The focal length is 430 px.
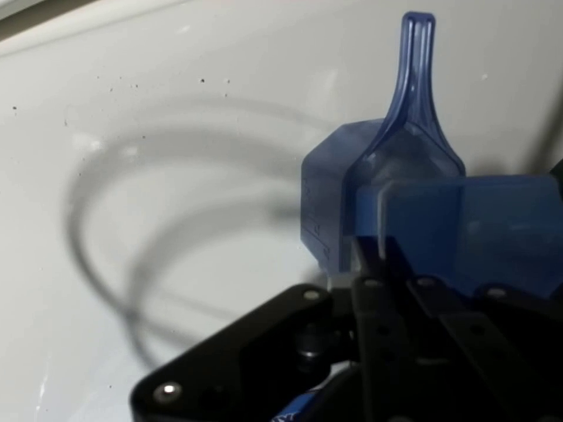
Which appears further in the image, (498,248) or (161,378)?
(498,248)

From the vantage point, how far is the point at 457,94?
270mm

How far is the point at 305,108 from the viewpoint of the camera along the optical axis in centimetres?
23.6

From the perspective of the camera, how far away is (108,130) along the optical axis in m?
0.208

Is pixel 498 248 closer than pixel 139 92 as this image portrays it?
Yes

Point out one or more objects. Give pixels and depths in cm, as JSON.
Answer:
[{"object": "top light blue measuring cup", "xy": [506, 234], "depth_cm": 16.2}]

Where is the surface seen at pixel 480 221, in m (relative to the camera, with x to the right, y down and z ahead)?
(0.077, 0.004, 0.164)

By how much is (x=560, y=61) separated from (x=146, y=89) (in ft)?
0.900

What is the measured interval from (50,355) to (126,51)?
6.18 inches

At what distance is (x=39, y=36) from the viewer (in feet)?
0.653

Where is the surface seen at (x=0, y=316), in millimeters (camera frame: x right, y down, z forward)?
(-136, 51, 214)

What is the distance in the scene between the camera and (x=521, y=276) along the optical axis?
0.163 meters

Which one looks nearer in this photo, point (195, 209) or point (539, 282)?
point (539, 282)

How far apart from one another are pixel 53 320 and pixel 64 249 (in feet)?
0.124

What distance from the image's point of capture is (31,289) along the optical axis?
215 millimetres

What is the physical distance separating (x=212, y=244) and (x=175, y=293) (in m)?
0.034

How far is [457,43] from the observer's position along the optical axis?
0.262 meters

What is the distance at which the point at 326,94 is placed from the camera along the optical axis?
0.784 feet
